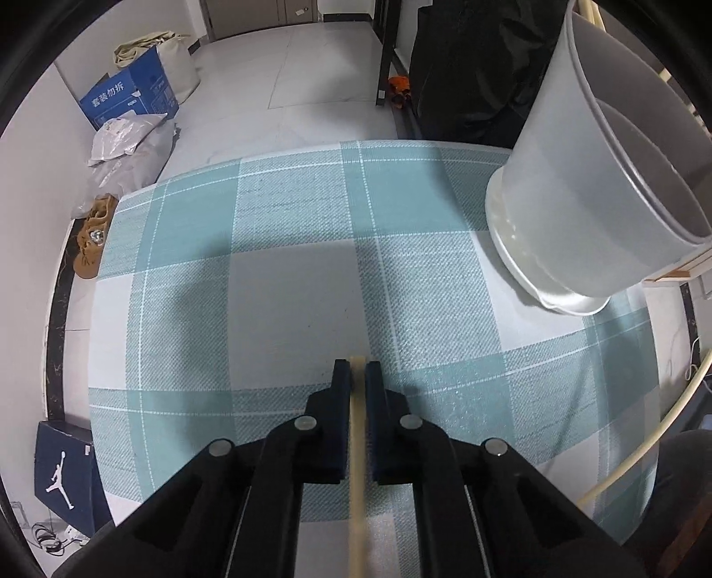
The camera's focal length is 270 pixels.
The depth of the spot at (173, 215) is 5.8 inches.
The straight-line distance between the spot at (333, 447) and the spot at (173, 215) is 6.7 inches.
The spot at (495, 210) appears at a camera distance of 5.4 inches.
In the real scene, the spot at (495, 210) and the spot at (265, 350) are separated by 5.7 inches, point to point.
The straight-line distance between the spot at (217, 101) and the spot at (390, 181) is 45.6 inches.
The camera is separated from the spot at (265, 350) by 5.0 inches.
